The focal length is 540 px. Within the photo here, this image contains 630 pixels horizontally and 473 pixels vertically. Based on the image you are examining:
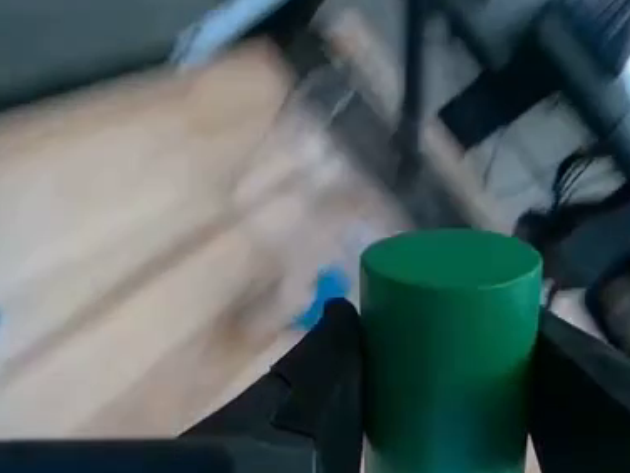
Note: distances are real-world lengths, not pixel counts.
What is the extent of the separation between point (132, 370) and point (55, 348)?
46 millimetres

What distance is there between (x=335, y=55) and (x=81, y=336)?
0.361 meters

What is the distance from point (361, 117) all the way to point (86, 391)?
35.1 cm

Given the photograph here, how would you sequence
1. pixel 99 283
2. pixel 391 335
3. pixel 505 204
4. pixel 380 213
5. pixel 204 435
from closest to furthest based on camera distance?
1. pixel 204 435
2. pixel 391 335
3. pixel 99 283
4. pixel 380 213
5. pixel 505 204

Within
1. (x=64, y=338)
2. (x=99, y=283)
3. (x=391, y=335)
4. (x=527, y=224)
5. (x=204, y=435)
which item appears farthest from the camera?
(x=527, y=224)

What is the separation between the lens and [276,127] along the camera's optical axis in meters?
0.537

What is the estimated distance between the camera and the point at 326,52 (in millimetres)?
571

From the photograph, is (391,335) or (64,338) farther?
(64,338)

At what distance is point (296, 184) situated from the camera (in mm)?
520

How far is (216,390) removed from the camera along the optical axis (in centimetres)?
38.8

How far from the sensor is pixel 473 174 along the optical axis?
0.733 m

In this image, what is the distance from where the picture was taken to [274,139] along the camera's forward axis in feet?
1.735

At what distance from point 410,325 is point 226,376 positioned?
33.6cm

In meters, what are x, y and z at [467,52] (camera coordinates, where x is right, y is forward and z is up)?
(0.235, 0.806, 0.282)

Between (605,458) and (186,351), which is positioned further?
(186,351)

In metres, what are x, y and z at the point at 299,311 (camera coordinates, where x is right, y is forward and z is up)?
(-0.010, 0.458, -0.063)

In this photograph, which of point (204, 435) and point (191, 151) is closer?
point (204, 435)

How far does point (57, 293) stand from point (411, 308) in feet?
1.081

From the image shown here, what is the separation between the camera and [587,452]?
2.68 inches

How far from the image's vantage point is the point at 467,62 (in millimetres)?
815

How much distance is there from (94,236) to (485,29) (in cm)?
64.0

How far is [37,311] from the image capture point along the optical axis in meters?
0.350

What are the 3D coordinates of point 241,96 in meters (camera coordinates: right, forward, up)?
(-0.067, 0.530, 0.134)
